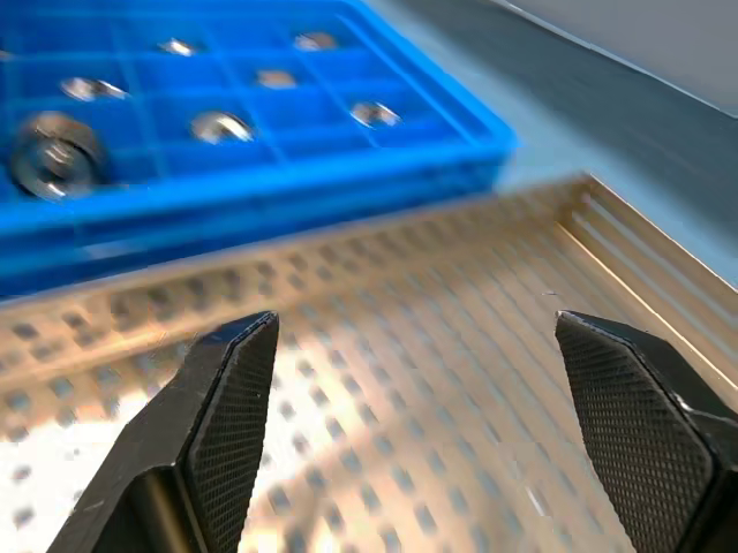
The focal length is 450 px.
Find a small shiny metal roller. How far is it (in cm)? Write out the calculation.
Position in the image: (213, 127)
Opposite edges: (193, 128), (247, 124)
Span in the image = √((247 − 193)² + (128 − 124)²) = 54 px
Physical span ≈ 3.0 cm
Depth = focal length × physical span / span in the image = 450 × 3.0 / 54 = 25.0 cm
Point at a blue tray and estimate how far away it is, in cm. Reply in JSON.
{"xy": [196, 206], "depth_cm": 17.5}
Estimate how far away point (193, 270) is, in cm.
17.5
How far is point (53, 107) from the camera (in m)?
0.232
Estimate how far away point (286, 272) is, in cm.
20.1
